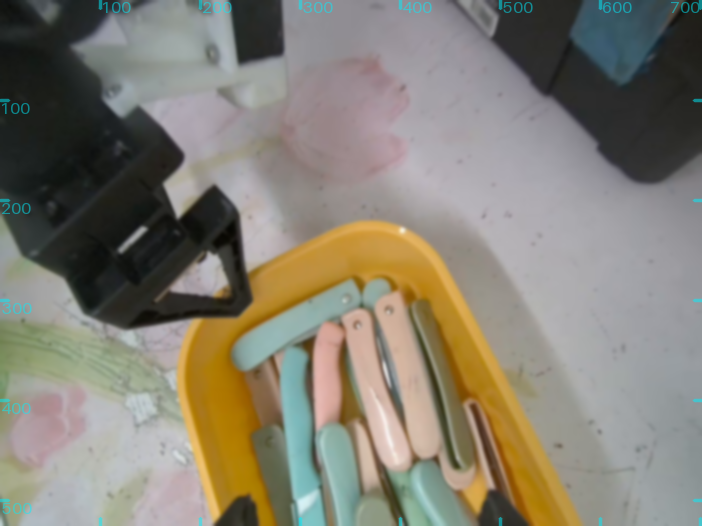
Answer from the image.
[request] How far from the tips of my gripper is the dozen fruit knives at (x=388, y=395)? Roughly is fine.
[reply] I'd put it at 5 inches.
